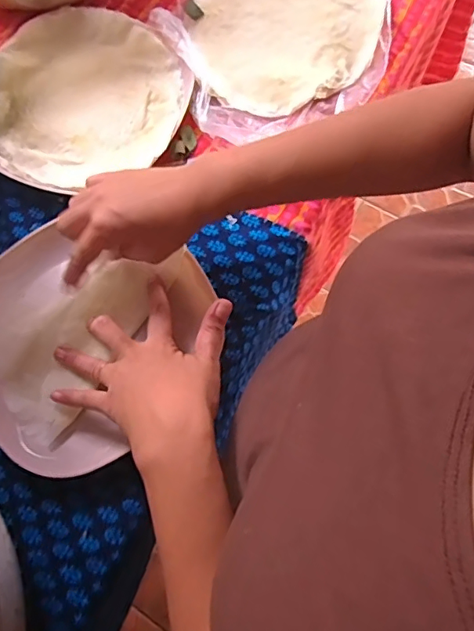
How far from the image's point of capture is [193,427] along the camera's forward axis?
1.132 feet

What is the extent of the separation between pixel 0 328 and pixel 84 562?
0.21 m

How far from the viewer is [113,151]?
50.5cm

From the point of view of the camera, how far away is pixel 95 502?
415 mm

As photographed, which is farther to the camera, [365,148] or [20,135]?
[20,135]

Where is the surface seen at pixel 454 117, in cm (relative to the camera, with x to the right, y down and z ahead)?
(15.0, -13.8, 35.3)

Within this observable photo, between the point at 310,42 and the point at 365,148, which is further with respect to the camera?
the point at 310,42

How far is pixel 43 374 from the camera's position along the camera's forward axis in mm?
446

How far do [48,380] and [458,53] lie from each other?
81.2cm

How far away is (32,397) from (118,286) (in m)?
0.12

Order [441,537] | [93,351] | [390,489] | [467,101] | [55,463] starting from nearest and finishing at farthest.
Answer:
1. [441,537]
2. [390,489]
3. [467,101]
4. [55,463]
5. [93,351]

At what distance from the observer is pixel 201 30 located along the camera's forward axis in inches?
21.26

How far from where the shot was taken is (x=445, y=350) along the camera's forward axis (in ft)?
0.67

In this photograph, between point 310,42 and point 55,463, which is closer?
point 55,463

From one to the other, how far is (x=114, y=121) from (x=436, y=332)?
16.54 inches

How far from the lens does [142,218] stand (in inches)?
15.25

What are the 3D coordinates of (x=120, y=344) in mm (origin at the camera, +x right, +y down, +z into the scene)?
(-92, 22, 404)

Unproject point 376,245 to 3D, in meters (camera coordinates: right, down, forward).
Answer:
(0.069, -0.036, 0.258)

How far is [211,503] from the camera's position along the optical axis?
1.070ft

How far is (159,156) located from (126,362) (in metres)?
0.20

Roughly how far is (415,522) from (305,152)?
266 millimetres

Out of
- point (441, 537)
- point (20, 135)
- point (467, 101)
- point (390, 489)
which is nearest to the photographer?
point (441, 537)

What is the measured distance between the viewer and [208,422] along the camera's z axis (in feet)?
1.15
